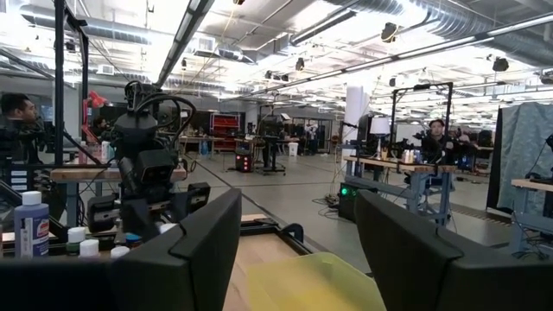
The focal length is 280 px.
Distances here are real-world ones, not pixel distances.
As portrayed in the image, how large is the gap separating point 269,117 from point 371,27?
2.691 metres

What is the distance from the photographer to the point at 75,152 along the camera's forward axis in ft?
6.625

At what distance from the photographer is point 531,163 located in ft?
13.450

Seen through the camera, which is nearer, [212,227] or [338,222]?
[212,227]

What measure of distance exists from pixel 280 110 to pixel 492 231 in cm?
424.7

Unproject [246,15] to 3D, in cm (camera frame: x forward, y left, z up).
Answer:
(441.4, 45.4, 217.3)

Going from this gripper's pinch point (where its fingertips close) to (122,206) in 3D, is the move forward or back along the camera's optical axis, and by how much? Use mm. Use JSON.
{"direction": "forward", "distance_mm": 307}

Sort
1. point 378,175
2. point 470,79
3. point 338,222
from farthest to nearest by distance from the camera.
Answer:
point 470,79 > point 378,175 > point 338,222

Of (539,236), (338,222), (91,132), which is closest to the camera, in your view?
(91,132)

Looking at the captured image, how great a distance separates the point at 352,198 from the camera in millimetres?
3746

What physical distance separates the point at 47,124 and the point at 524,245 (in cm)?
394.0

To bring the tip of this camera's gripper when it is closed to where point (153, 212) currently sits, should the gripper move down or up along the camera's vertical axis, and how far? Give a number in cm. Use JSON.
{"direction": "down", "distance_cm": 7.2}

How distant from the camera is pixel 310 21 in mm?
4442

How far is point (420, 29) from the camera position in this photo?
12.982 feet

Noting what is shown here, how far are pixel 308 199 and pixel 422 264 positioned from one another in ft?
15.172

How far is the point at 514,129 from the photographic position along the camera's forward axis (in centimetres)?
439.9

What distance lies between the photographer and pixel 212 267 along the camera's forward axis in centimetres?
7.2

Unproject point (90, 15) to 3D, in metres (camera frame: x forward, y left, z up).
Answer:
(4.193, 2.793, 2.074)

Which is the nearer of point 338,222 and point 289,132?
point 338,222

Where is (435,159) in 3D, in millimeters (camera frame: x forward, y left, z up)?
(3349, -1928, -71)

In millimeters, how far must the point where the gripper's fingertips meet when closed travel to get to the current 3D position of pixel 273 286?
463

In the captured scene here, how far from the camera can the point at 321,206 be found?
4247 millimetres

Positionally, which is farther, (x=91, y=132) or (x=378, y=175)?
(x=378, y=175)

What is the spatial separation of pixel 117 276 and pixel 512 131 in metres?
5.810

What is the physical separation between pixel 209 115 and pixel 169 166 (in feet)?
18.612

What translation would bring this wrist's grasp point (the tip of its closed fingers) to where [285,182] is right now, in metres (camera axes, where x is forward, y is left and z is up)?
(5.447, -0.190, -0.558)

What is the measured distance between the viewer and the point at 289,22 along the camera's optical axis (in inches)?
179.92
